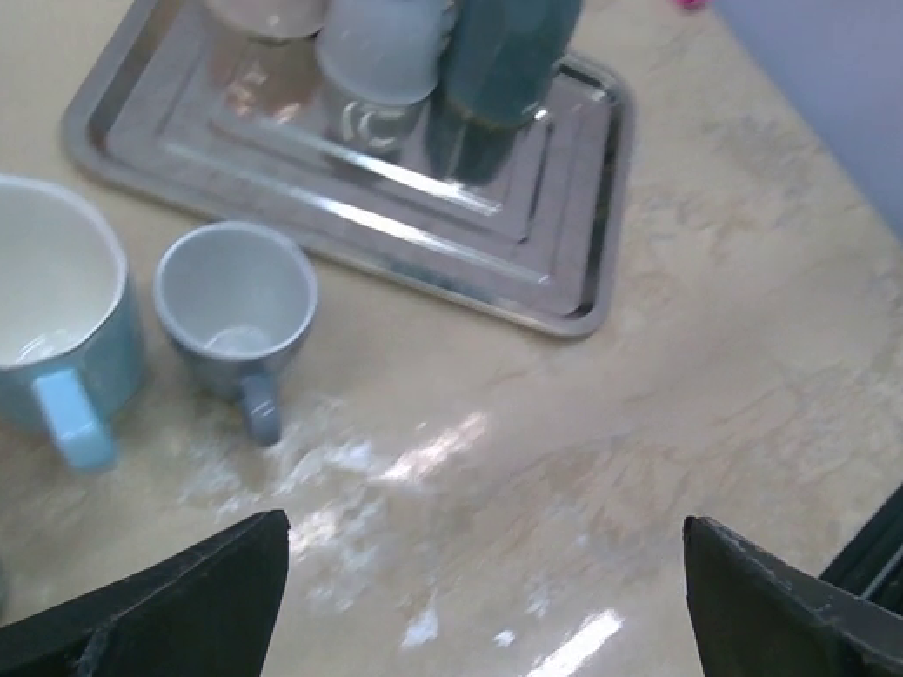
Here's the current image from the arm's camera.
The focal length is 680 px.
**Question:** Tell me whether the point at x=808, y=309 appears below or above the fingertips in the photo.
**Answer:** The point at x=808, y=309 appears above the fingertips in the photo.

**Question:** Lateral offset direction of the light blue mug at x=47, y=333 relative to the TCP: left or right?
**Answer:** Left, as far as I can tell.

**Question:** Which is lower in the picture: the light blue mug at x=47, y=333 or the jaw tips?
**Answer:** The jaw tips are lower in the picture.

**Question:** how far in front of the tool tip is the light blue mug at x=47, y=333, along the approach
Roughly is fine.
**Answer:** 7 inches in the pointing direction.

